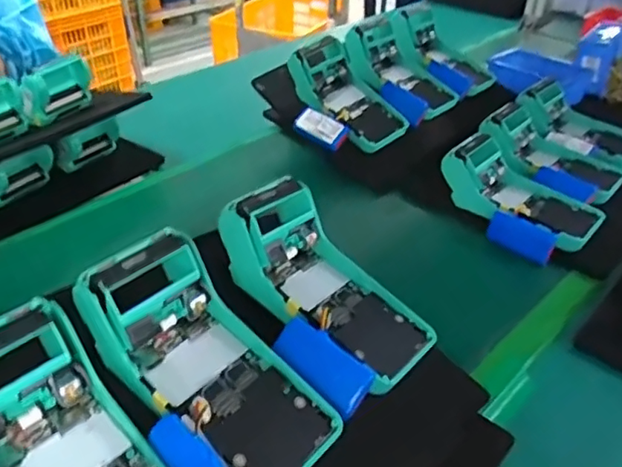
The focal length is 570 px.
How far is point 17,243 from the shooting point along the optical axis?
0.660 meters

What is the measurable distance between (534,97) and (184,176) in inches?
19.15

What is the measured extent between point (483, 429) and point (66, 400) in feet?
0.921

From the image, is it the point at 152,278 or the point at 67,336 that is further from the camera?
the point at 152,278

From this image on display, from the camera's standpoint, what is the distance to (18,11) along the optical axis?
0.841 metres

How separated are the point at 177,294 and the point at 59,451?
4.21 inches

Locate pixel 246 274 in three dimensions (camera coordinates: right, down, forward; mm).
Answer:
(-47, 30, 420)

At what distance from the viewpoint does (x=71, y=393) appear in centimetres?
31.4

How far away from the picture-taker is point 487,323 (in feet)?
2.031

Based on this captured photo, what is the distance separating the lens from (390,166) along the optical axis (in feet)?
2.480

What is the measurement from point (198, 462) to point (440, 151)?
1.900 feet

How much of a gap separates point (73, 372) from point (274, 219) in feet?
0.681

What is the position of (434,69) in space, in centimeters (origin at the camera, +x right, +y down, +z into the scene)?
(17.9, -23.8, 83.2)

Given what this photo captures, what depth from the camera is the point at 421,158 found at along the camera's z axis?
77.2cm

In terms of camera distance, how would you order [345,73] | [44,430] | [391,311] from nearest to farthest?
[44,430] < [391,311] < [345,73]

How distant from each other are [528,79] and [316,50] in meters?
0.343

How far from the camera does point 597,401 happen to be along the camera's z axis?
482 millimetres

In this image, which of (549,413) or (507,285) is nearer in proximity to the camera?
(549,413)

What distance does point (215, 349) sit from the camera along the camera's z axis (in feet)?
1.228

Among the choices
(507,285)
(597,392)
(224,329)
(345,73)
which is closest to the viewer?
(224,329)

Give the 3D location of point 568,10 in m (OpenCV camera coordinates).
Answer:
(0.605, -0.524, 1.345)

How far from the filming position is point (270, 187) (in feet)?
1.418

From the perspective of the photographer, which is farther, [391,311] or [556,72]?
[556,72]
